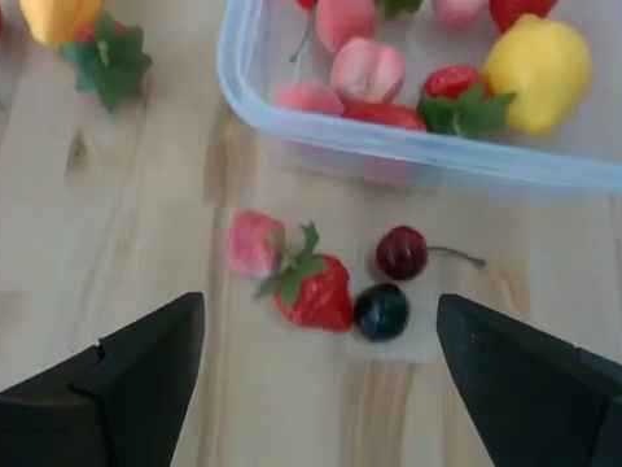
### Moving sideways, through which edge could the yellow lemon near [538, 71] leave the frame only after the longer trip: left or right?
left

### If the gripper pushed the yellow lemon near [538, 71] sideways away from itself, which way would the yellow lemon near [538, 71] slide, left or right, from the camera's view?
right

